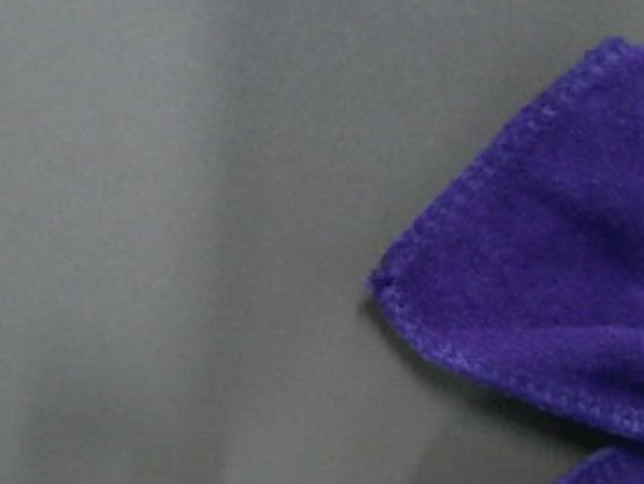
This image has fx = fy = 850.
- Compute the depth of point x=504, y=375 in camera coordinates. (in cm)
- 17.6 centimeters
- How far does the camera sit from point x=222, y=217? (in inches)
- 7.3 inches
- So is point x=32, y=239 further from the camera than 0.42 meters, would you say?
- nope
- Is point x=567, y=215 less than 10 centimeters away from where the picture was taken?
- nope
